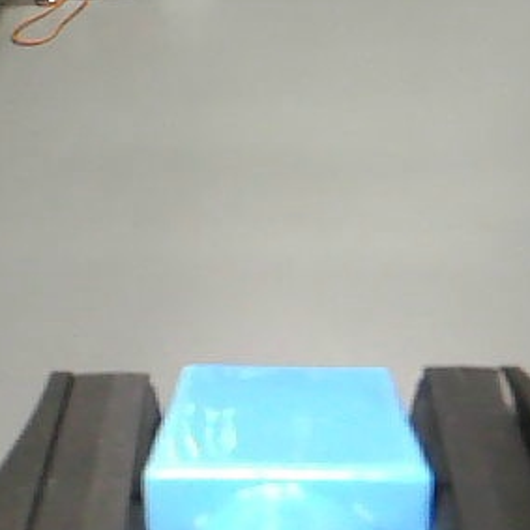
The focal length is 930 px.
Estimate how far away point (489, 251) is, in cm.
167.4
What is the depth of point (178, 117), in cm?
203.6
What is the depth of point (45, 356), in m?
1.537
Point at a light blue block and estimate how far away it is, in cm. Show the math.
Position in the image: (287, 461)
Endpoints: (144, 513), (433, 517)
Size in pixels = sqrt((433 - 144)^2 + (517 - 513)^2) = 289 px
True size ≈ 3.0 cm
Depth = focal length * true size / size in pixels = 930 * 3.0 / 289 = 9.7 cm
